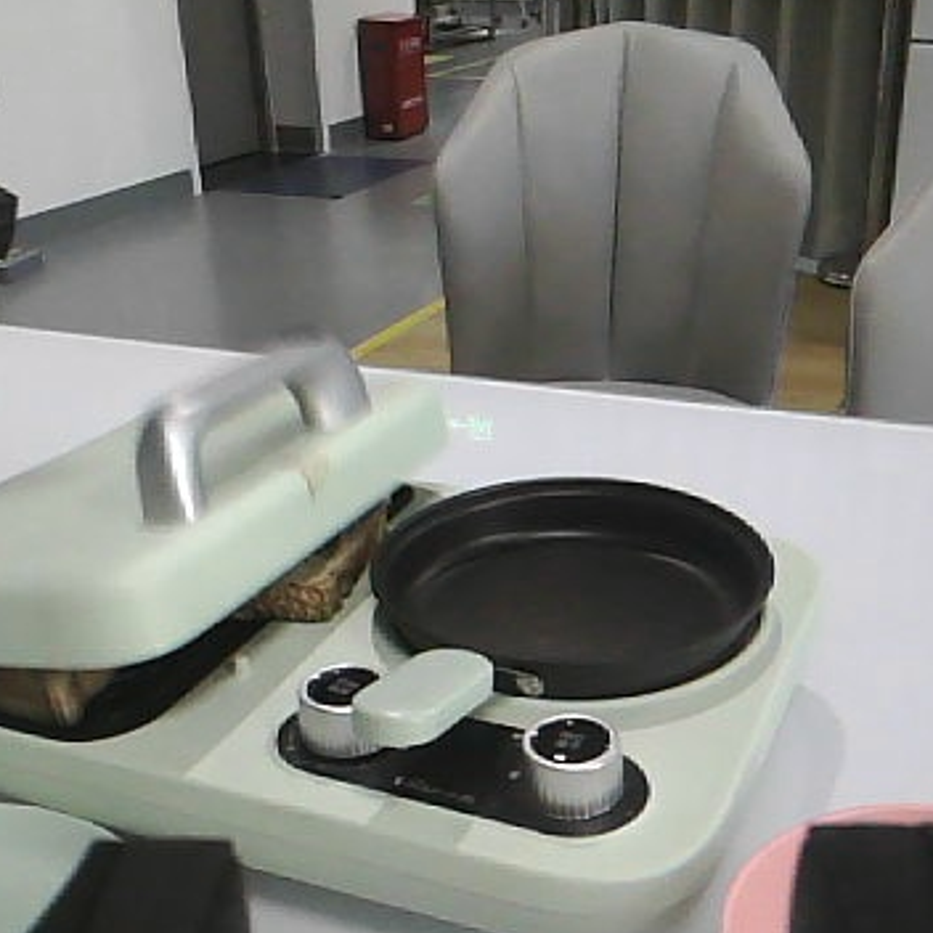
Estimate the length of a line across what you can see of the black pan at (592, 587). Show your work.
Real size: about 15.7 cm
Edges: (375, 588), (769, 588)
Size in the image = 769 - 375 = 394 px
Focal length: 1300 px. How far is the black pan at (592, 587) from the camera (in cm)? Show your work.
Depth = focal length * real size / size in the image = 1300 * 15.7 / 394 = 51.8 cm
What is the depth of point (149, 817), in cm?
46.0
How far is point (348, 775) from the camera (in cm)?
43.7
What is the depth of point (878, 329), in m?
1.208
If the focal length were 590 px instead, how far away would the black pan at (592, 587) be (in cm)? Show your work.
Depth = focal length * real size / size in the image = 590 * 15.7 / 394 = 23.5 cm
